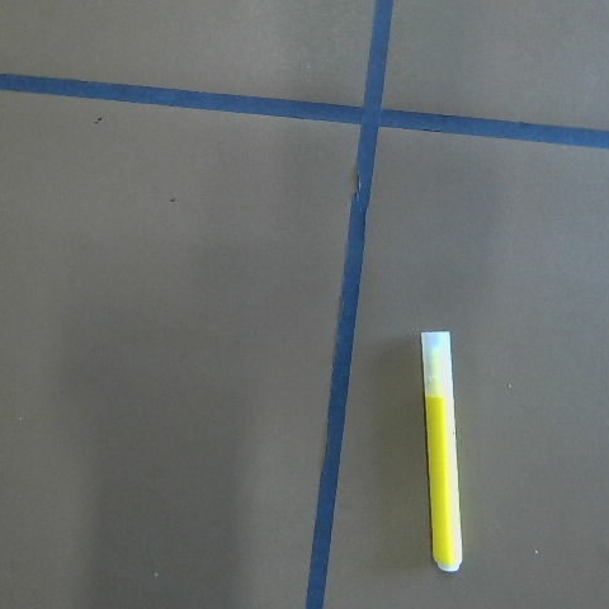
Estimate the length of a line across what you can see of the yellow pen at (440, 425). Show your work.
Real span ≈ 13.5 cm
Edges: (435, 331), (448, 571)
Span in pixels = √((448 − 435)² + (571 − 331)²) = 240 px
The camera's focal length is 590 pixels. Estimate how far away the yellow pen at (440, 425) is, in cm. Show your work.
Depth = focal length × real span / span in pixels = 590 × 13.5 / 240 = 33.2 cm
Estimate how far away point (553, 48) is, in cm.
33.7
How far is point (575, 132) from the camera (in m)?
0.335
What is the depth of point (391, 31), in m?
0.341
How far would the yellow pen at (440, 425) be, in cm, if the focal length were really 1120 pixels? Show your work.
Depth = focal length × real span / span in pixels = 1120 × 13.5 / 240 = 63.0 cm
